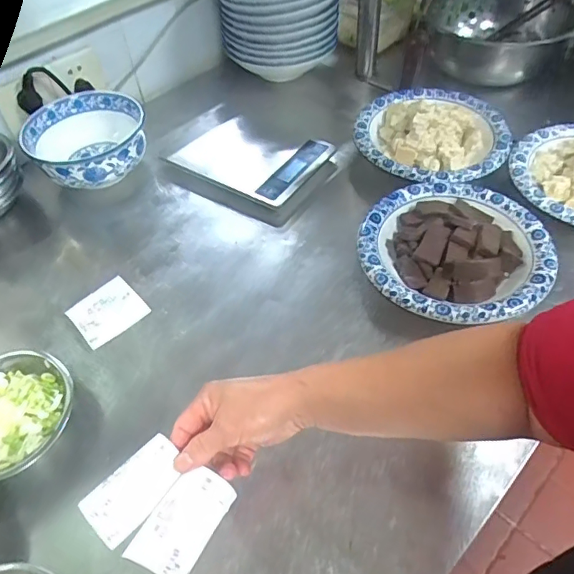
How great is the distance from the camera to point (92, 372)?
54.1 cm

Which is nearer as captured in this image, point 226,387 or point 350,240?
point 226,387

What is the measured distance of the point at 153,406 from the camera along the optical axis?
1.709ft

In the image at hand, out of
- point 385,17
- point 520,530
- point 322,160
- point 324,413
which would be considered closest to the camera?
point 324,413

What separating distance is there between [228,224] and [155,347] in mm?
200

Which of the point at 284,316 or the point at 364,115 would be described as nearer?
the point at 284,316

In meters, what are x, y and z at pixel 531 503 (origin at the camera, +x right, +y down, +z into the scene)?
(0.539, 0.478, 1.110)

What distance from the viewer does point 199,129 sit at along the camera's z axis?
93.1 centimetres

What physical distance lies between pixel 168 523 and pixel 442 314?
0.324 m

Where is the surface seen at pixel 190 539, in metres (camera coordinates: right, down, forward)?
(-0.070, 0.183, 0.363)

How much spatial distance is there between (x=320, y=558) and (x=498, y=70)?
781 millimetres

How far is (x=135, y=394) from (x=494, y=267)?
412mm

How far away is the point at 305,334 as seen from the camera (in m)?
0.552

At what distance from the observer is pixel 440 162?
68.3 centimetres

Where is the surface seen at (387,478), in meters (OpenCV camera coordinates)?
(0.092, 0.175, 0.461)

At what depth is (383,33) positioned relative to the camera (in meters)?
1.056

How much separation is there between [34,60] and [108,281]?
15.26 inches

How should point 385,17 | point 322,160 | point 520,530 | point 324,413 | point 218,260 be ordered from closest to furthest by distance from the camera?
point 324,413 < point 218,260 < point 322,160 < point 385,17 < point 520,530

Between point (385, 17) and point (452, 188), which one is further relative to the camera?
point (385, 17)

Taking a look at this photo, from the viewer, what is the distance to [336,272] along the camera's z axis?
0.611 meters

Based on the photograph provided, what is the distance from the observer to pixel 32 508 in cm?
47.4

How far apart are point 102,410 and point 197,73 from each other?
0.653m

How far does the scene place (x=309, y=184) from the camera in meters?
0.702
